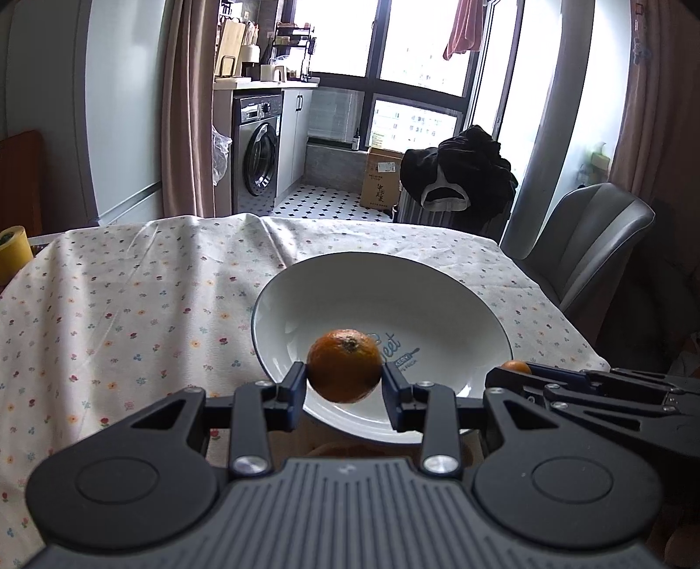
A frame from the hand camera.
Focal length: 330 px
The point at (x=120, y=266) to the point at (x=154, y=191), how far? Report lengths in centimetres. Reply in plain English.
The segment joining the point at (x=120, y=266) and the point at (x=154, y=191) has a length of 80.9 centimetres.
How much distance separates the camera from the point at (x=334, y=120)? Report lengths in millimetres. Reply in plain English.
Seen from the camera, the point at (x=334, y=120) lies at a depth of 2502 millimetres.
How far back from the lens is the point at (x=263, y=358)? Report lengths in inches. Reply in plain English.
The estimated depth of the point at (x=263, y=358) from the camera is 7.8 inches.
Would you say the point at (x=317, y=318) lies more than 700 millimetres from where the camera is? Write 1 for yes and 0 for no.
0
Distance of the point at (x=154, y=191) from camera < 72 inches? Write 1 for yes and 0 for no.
1
